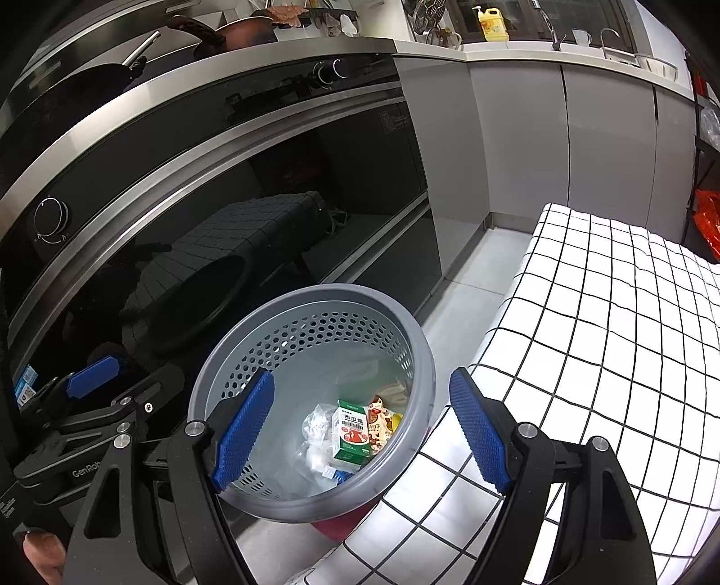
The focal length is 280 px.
Looking at this photo, what's the depth of point (312, 94) (cm)?
Maybe 34.2 centimetres.

Which of these two is further from the camera: point (321, 236), point (435, 119)?
Point (435, 119) is more distant.

What's the distance from my viewpoint to point (261, 207) (cm)?
35.7 centimetres.

how far away is point (257, 117) from the camera in this shot
Answer in cm.
Around 29.5 centimetres.

Tell me the distance from the viewpoint to point (307, 465). Answer in cm.
Around 40.4 centimetres.

